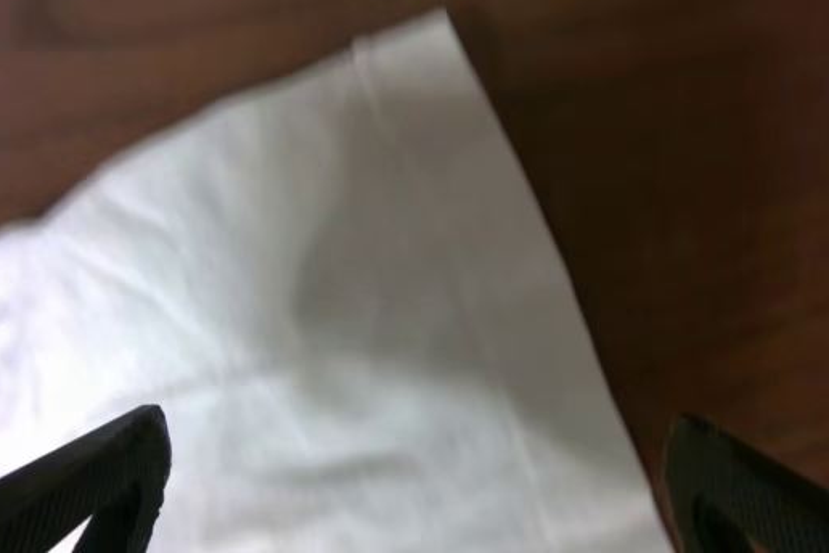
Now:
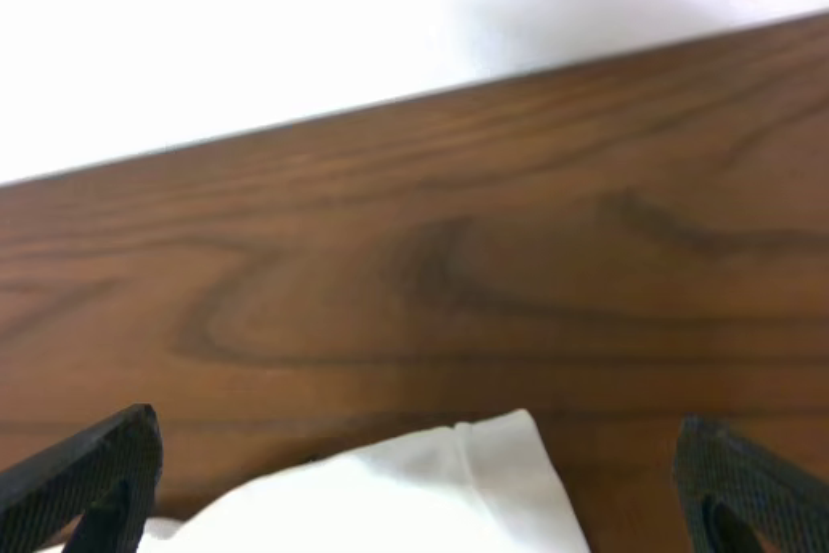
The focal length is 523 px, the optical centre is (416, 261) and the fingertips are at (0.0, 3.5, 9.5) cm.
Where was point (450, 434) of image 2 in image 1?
[350, 68]
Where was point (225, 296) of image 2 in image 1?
out of view
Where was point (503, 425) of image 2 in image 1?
[418, 49]
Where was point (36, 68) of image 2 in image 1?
out of view
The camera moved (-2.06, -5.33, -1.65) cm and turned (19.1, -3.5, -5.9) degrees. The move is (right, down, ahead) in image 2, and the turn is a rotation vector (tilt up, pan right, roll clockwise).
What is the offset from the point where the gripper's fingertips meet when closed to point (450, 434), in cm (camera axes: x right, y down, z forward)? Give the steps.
Same point in image 1: (350, 68)
Lens distortion: small
With the camera's turn undone = (350, 68) rotated by (-19.1, 3.5, 5.9) degrees = (396, 247)
Parallax in y = 247 − 434 = -187 px
Pixels from centre = 247 − 261 = -14 px
Depth = (focal length × move down − pixels from centre × move ahead) / parallax = (523 × (-5.33) − (-14) × (-1.65)) / (-187) = (-2787.59 − 23.1) / (-187) = -2810.69 / (-187) = 15.0 cm
Right of the camera = (x − centre x) × depth / focal length = (450 − 416) × 15.0 / 523 = 1.0 cm
Down from the camera = (y − centre y) × depth / focal length = (434 − 261) × 15.0 / 523 = 5.0 cm
Offset = (right, down, depth) − fingertips = (1.0, 5.0, 15.0) − (0.0, 3.5, 9.5) = (1.0, 1.5, 5.5) cm
If I closed now, would that point be between the fingertips? no
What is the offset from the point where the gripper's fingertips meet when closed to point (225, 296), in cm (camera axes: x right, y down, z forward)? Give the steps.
Same point in image 1: out of view, so can't triangulate
Estimated depth ≈ 20.3 cm
Right of the camera = (x − centre x) × depth / focal length = (225 − 416) × 20.3 / 523 = -7.4 cm
Down from the camera = (y − centre y) × depth / focal length = (296 − 261) × 20.3 / 523 = 1.4 cm
Offset = (right, down, depth) − fingertips = (-7.4, 1.4, 20.3) − (0.0, 3.5, 9.5) = (-7.4, -2.1, 10.8) cm
If I closed now, would that point be between the fingertips? no
